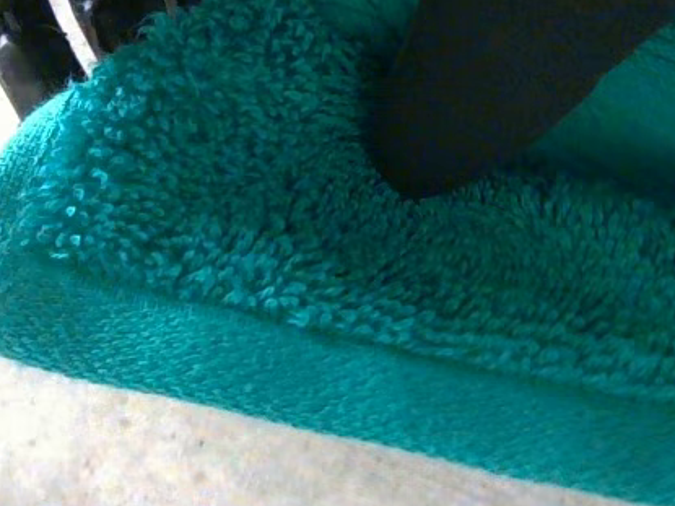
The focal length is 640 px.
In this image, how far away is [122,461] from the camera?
0.64m

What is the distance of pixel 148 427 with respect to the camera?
659mm

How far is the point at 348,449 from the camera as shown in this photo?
660mm

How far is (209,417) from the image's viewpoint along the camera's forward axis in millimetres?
666

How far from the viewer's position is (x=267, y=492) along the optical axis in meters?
0.64

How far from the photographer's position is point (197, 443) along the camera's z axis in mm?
656

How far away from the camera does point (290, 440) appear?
66.1cm

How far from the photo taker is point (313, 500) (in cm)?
63.9

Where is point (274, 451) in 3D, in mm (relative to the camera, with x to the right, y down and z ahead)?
(-65, 200, 656)

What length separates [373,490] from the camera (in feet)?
2.12
